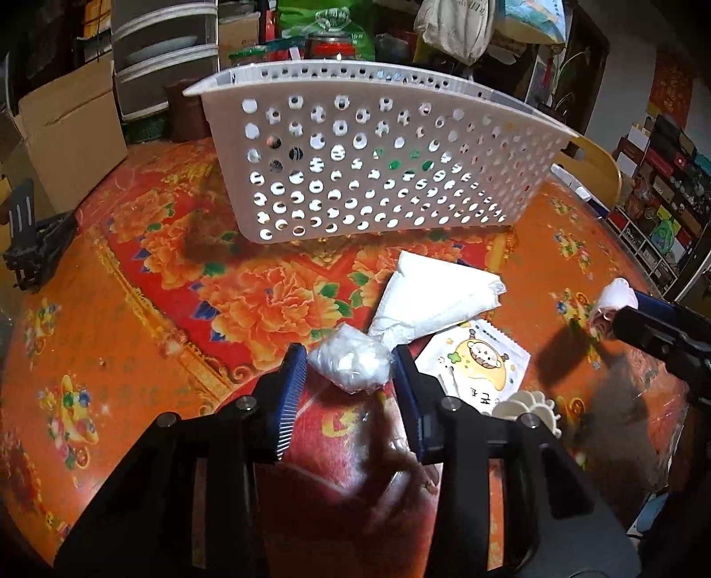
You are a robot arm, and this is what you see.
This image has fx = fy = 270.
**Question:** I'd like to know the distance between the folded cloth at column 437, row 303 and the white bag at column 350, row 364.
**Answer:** roughly 2.5 inches

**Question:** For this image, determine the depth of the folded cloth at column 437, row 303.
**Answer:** roughly 5.8 inches

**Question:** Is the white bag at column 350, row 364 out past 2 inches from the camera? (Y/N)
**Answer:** Y

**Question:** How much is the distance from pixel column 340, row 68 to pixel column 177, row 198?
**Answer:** roughly 9.4 inches

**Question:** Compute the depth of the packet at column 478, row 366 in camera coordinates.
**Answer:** roughly 5.5 inches

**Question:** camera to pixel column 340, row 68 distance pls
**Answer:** roughly 9.9 inches

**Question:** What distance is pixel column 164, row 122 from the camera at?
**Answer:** roughly 14.7 inches

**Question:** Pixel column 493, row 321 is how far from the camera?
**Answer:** roughly 6.8 inches

